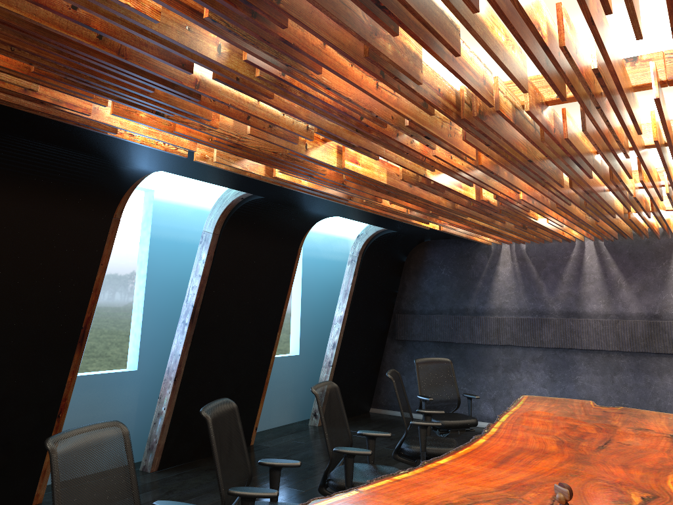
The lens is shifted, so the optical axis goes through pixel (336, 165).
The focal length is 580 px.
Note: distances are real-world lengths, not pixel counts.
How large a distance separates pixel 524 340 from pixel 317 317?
11.5 feet

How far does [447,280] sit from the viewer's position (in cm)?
1020

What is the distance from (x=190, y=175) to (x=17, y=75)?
2725mm

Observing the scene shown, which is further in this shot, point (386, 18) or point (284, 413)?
point (284, 413)

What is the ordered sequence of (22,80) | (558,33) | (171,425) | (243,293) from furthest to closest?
(243,293), (171,425), (22,80), (558,33)

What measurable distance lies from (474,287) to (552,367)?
1.72 meters

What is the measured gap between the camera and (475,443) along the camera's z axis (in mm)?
4558

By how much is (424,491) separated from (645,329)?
647 cm

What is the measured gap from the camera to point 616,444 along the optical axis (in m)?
4.61

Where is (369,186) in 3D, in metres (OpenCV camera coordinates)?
(0.30, 0.19, 5.27)

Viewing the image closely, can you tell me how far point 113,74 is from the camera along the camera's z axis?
110 inches

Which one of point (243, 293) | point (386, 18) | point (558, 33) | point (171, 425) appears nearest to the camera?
point (386, 18)

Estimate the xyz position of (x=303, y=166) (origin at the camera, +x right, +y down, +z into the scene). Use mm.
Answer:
(-256, 0, 4544)

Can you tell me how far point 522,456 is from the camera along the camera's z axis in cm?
418

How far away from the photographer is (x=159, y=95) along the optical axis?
3.12m

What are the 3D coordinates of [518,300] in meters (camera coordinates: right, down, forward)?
(3.00, 2.20, 9.47)

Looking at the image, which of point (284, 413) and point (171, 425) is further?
point (284, 413)

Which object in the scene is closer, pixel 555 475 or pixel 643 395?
pixel 555 475

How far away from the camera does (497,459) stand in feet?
13.4

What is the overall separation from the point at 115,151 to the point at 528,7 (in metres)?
3.58

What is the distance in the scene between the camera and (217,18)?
225 centimetres

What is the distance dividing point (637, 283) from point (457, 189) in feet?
16.1

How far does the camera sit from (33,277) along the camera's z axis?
16.4ft
